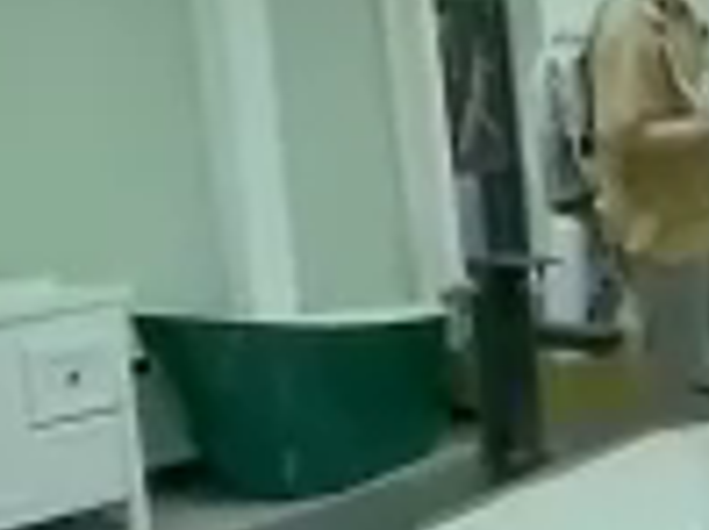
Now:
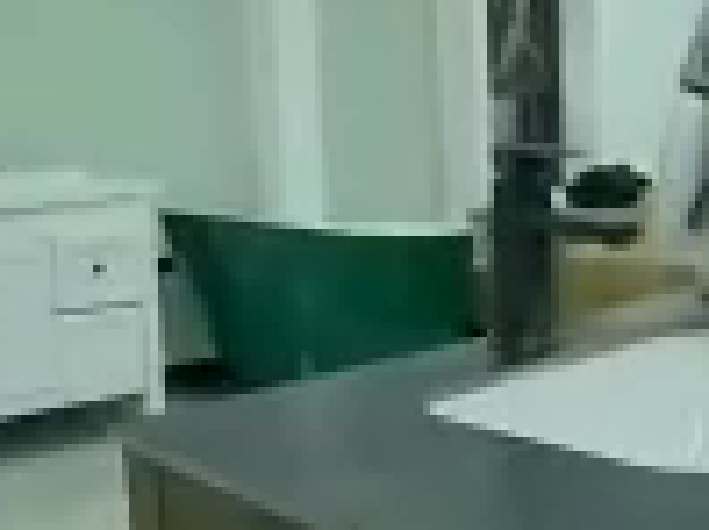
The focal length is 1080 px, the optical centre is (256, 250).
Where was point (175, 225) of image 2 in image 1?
[147, 328]
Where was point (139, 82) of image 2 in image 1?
[102, 187]
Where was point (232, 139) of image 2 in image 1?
[200, 238]
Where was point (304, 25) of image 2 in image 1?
[263, 119]
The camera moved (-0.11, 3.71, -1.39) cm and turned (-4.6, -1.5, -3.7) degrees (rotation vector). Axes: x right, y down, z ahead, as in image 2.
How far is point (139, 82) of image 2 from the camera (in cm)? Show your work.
Match in image 1: (102, 187)
Lens distortion: small
Without the rotation = (102, 187) rotated by (4.6, 1.5, 3.7) degrees = (137, 91)
Shift in y = 91 - 82 = 9 px, too small to triangulate
Depth by eye ≈ 381.0 cm
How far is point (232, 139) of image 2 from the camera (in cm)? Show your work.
Match in image 1: (200, 238)
Lens distortion: small
Without the rotation = (200, 238) rotated by (4.6, 1.5, 3.7) degrees = (232, 148)
Shift in y = 148 - 139 = 9 px, too small to triangulate
Depth by eye ≈ 405.3 cm
